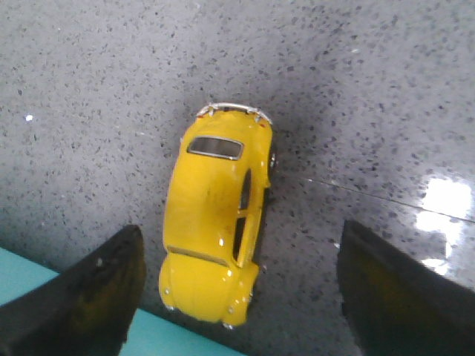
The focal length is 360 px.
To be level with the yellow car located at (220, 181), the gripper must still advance 5.3 centimetres.
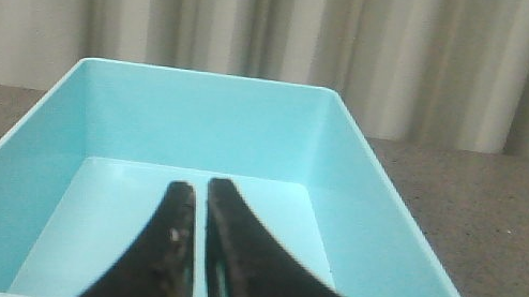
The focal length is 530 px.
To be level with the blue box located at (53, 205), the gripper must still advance 27.5 centimetres.
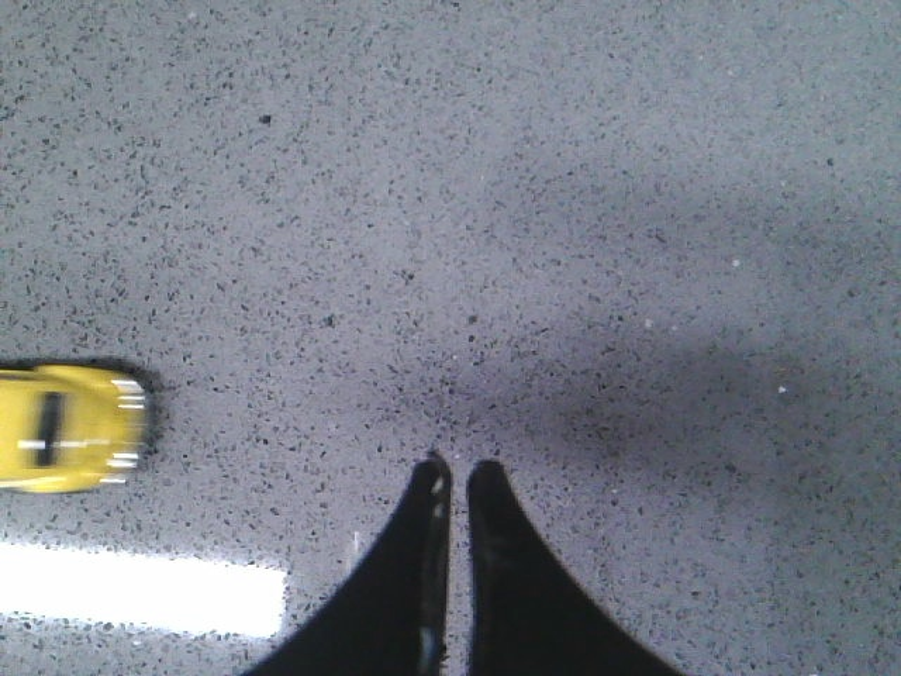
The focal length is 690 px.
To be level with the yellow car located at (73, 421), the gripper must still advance 12.2 centimetres.
